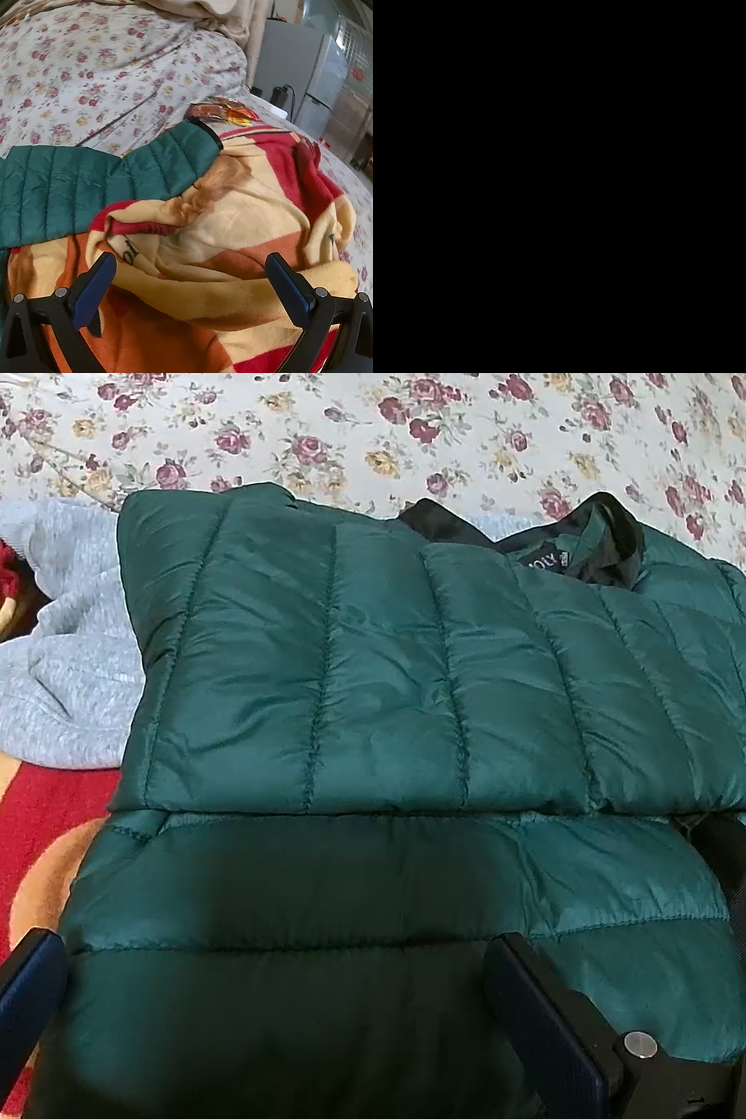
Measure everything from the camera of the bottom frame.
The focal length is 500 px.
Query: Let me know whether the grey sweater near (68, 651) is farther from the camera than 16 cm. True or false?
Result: True
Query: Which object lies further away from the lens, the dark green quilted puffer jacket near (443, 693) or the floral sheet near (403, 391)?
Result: The floral sheet
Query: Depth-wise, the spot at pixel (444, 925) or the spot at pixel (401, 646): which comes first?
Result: The spot at pixel (444, 925)
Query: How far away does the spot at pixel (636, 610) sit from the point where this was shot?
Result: 24.0 cm
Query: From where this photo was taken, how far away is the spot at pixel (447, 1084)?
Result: 9.0 cm
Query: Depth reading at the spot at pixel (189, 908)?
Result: 11.3 cm
